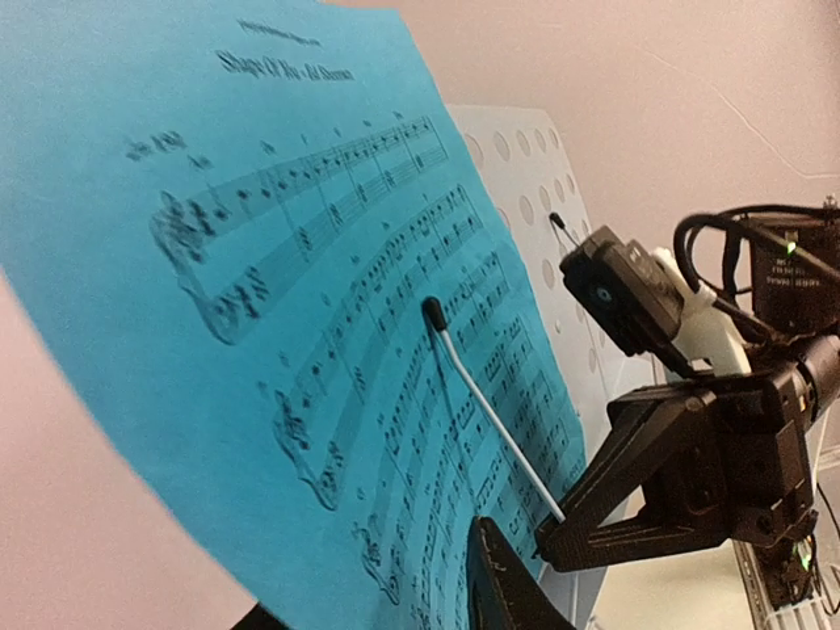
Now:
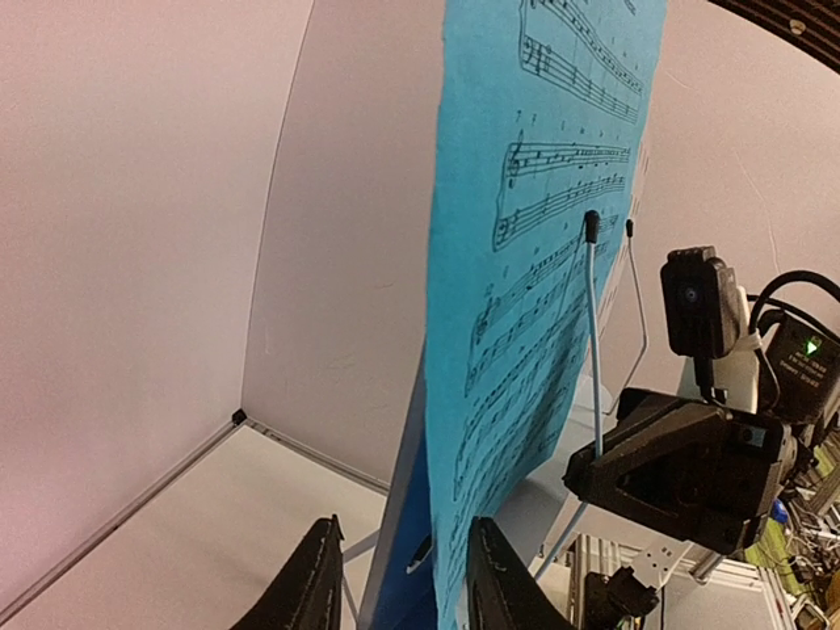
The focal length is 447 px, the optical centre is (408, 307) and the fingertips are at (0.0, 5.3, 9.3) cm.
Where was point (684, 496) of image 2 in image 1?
[697, 504]
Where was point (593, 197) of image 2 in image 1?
[425, 282]
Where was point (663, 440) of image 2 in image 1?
[631, 470]
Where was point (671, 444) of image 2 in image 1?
[644, 468]
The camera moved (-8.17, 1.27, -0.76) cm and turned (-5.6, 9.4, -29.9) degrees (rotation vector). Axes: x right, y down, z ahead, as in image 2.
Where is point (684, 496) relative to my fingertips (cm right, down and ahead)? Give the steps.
In image 1: (697, 504)
Lens distortion: too large to triangulate
Estimated depth ≈ 16.8 cm
Right of the camera ≈ 12.9 cm
Down from the camera ≈ 8.8 cm
From the fingertips = (right, down, depth) - fingertips = (12.9, 8.8, 16.8) - (0.0, 5.3, 9.3) = (12.9, 3.5, 7.5) cm
Between the fingers? no
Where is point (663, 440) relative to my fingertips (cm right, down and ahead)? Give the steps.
In image 1: (631, 470)
Lens distortion: too large to triangulate
Estimated depth ≈ 16.2 cm
Right of the camera ≈ 10.8 cm
Down from the camera ≈ 5.6 cm
From the fingertips = (right, down, depth) - fingertips = (10.8, 5.6, 16.2) - (0.0, 5.3, 9.3) = (10.8, 0.3, 6.9) cm
Between the fingers? no
